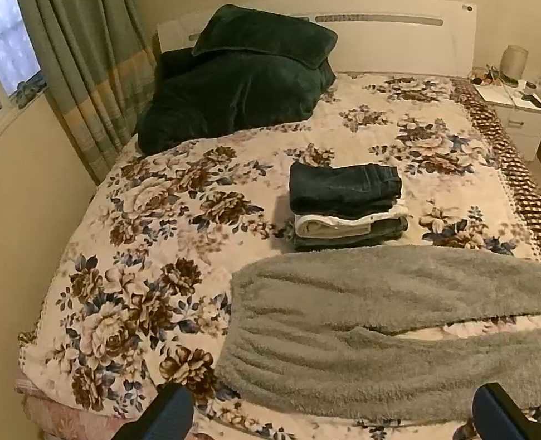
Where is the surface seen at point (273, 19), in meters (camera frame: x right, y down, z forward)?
(-0.026, -0.974, 1.453)

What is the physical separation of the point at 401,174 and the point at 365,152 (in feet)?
0.530

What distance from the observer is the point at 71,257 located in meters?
1.042

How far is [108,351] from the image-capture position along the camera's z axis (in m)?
0.776

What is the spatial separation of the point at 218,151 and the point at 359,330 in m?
0.862

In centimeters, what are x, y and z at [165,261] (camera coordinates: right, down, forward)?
(-30.2, 10.9, 93.9)

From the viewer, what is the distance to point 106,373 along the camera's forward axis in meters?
0.732

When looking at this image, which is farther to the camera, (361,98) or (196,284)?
(361,98)

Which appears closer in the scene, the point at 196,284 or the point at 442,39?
the point at 196,284

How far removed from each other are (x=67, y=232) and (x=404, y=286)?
1.358 m

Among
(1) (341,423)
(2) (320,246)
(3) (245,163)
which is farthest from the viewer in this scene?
(3) (245,163)

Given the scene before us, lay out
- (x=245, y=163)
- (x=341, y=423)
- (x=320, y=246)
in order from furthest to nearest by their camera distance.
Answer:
(x=245, y=163)
(x=320, y=246)
(x=341, y=423)

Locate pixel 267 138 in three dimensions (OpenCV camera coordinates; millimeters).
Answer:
(-19, -309, 1274)

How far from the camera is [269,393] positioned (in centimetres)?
63.2

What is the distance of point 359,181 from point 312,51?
946 mm

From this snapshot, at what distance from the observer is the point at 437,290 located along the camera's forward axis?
696mm

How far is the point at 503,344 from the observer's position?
0.566 meters

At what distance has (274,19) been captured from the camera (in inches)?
57.18

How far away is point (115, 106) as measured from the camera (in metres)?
1.532

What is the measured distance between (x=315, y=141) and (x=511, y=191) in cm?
69.4

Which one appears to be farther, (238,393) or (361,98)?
(361,98)

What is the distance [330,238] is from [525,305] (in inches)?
20.05

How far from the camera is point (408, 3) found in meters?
1.358
